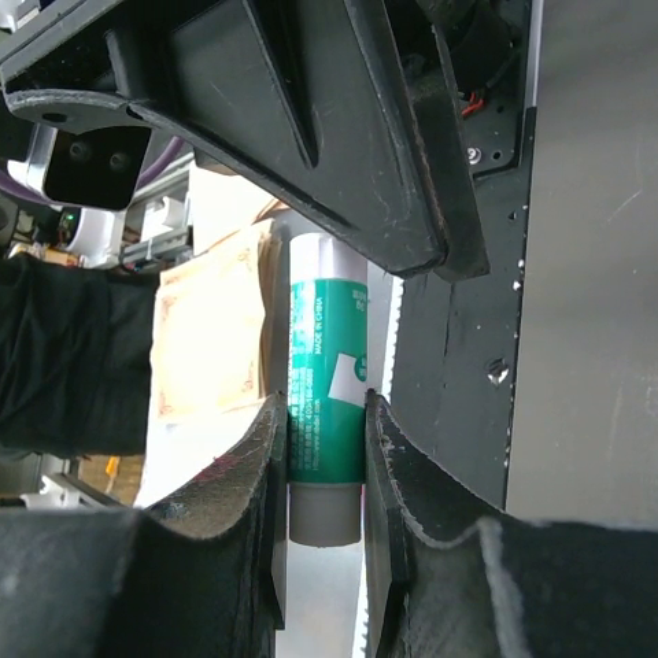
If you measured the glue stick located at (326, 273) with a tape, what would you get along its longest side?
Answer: Probably 7.1 centimetres.
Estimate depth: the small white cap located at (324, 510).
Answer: That's 12.0 centimetres.
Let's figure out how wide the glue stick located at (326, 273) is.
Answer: The glue stick located at (326, 273): about 1.8 centimetres.
